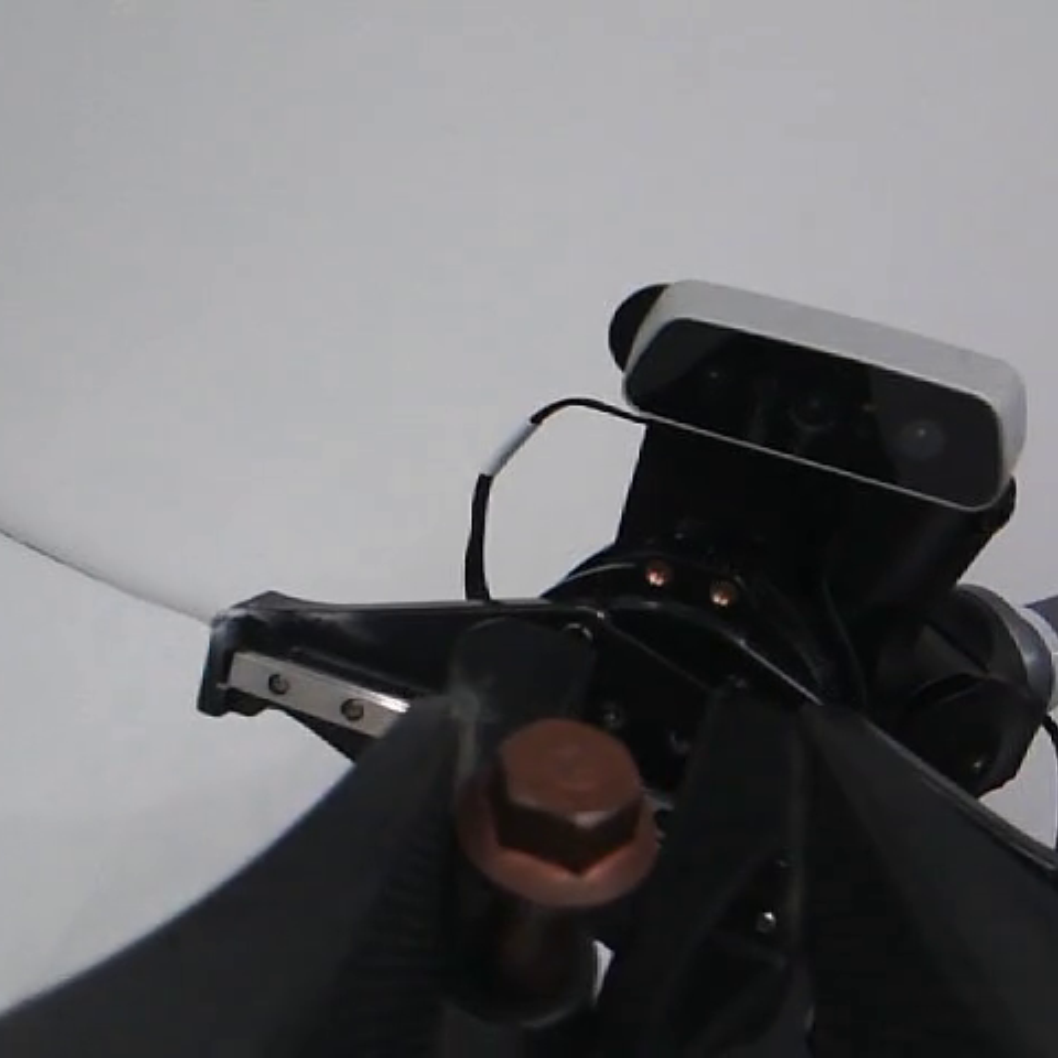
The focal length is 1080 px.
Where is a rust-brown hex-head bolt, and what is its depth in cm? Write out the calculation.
Position in the image: (556, 827)
Opposite edges: (499, 754), (631, 887)
Apparent size = √((631 - 499)² + (887 - 754)²) = 187 px
Actual size ≈ 1.8 cm
Distance from the camera = focal length × actual size / apparent size = 1080 × 1.8 / 187 = 10.4 cm
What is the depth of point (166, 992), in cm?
6.5
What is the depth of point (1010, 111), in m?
0.54
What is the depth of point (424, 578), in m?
0.68
